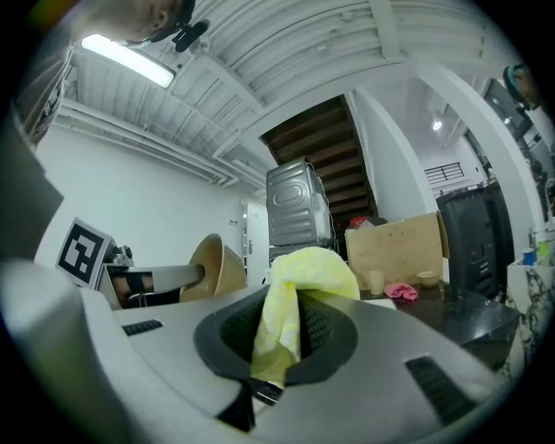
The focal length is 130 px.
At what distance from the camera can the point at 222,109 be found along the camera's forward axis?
1.332 meters

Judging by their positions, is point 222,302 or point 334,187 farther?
point 334,187

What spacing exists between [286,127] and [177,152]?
5.617 feet

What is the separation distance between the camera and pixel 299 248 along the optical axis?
1058 mm

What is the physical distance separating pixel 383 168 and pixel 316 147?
0.954 m

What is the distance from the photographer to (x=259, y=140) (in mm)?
1681

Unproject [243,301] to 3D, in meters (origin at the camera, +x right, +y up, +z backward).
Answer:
(-0.022, -0.051, -0.073)

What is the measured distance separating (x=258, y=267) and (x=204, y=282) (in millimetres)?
2867

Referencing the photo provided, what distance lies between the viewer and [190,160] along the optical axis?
1.800 m

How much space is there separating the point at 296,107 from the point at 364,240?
1538 millimetres

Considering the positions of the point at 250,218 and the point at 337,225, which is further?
the point at 250,218

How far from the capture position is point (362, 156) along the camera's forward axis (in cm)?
157.6

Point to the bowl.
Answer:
[427,279]

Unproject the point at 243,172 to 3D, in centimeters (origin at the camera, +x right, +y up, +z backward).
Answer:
(-64.4, 87.9, -227.1)

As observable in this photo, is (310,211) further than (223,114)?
No

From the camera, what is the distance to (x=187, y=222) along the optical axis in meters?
1.874

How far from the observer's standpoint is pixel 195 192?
6.812ft

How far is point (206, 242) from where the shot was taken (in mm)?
171
